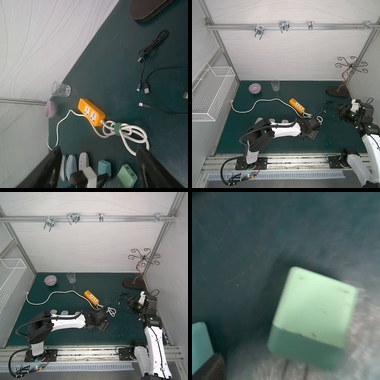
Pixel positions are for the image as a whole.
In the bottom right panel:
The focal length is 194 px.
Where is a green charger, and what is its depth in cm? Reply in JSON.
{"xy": [313, 318], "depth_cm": 9.9}
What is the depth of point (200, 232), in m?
0.126
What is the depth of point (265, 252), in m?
0.128
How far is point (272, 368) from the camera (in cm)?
12.7
